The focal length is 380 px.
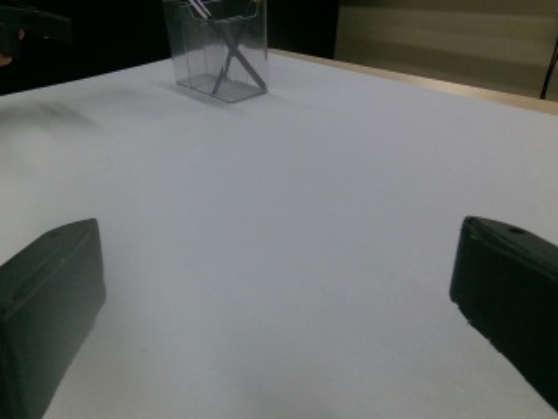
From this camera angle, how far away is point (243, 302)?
0.616 feet

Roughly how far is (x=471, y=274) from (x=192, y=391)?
11.7 cm

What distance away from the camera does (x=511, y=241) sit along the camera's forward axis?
0.08 m

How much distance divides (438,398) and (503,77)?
4.859ft

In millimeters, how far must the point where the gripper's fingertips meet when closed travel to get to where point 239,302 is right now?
86

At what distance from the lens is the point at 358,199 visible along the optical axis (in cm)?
25.9

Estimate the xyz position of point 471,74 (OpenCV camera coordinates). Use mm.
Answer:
(678, -480, 1407)

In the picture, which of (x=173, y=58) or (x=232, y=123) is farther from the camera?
(x=173, y=58)

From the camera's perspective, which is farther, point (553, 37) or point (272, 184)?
point (553, 37)

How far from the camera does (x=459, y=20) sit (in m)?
1.35

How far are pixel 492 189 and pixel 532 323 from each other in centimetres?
21.6

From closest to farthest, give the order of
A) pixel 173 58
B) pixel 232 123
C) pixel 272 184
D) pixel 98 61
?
1. pixel 272 184
2. pixel 232 123
3. pixel 173 58
4. pixel 98 61

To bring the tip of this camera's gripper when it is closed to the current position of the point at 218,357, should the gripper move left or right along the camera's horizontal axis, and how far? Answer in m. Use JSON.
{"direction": "left", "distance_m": 0.024}

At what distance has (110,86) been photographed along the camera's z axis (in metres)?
0.50

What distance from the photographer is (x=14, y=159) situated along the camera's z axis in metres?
0.32

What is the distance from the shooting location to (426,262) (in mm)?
209

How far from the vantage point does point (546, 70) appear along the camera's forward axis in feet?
4.15

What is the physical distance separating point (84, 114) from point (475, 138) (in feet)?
1.30

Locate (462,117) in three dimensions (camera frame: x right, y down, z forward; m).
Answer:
(0.167, -0.084, 0.364)

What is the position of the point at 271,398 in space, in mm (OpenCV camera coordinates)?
(-3, 74, 148)

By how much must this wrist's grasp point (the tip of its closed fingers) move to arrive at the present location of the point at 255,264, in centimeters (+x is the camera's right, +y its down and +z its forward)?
(-1.1, 2.2, 9.7)

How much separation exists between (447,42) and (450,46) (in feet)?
0.06

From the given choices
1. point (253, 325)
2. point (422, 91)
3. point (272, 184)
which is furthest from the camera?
point (422, 91)

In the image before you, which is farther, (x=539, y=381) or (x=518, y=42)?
(x=518, y=42)

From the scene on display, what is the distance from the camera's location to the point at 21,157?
0.33 m

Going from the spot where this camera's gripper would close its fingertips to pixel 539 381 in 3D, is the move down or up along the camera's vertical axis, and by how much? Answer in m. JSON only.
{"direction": "down", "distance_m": 0.023}
